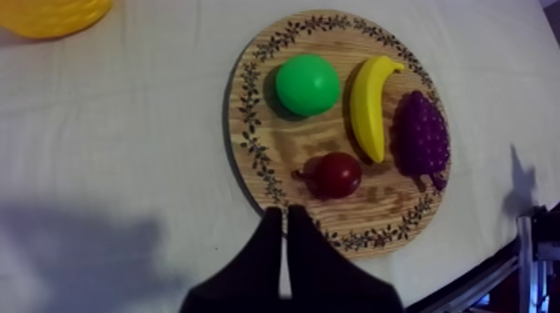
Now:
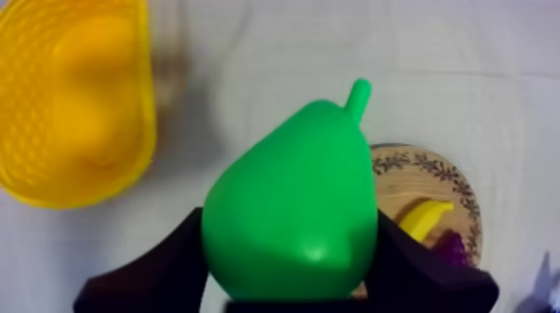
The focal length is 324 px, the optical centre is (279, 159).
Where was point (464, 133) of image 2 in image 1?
[396, 16]
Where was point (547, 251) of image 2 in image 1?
[512, 145]
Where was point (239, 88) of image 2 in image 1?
out of view
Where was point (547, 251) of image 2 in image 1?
[513, 145]
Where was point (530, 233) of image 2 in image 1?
[489, 119]
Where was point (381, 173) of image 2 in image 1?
[326, 30]
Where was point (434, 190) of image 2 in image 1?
[380, 53]
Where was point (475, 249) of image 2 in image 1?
[440, 117]
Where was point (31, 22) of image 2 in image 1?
out of view
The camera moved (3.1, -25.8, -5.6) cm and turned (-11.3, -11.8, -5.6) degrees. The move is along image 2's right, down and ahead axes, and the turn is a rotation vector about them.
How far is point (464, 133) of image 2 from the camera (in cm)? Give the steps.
Match in image 1: (396, 16)
Lens distortion: too large to triangulate
Depth ≈ 42.3 cm
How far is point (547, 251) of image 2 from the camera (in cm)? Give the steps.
Match in image 1: (513, 145)
Lens distortion: too large to triangulate
Depth ≈ 46.0 cm
